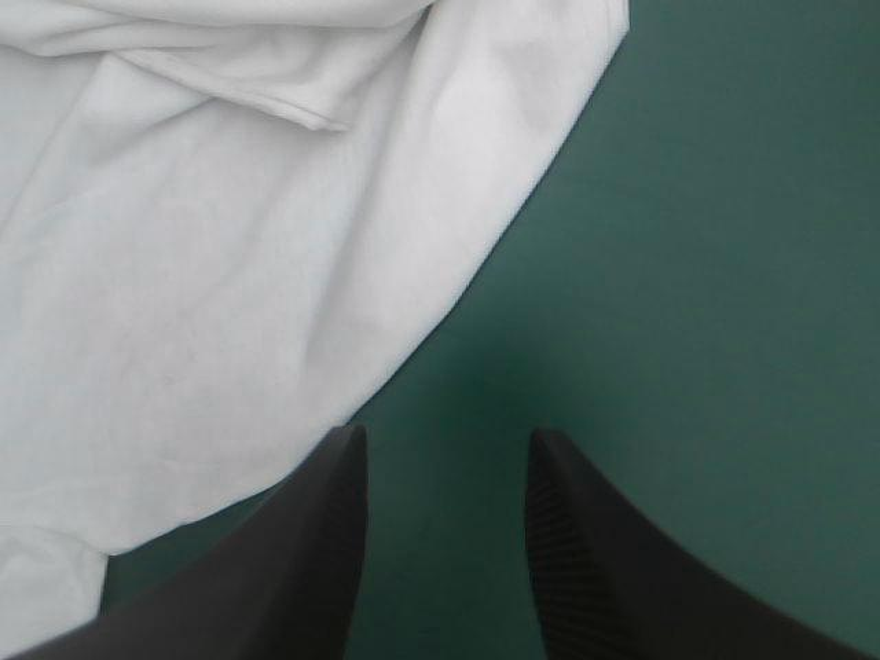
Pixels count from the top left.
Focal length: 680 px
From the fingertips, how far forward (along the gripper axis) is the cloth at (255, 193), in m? 0.143 m.
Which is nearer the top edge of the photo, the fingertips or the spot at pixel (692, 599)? The fingertips.
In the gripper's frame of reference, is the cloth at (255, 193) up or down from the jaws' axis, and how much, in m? Up by 0.021 m.
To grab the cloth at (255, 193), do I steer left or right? Left.
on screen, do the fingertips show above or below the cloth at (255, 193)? Below.
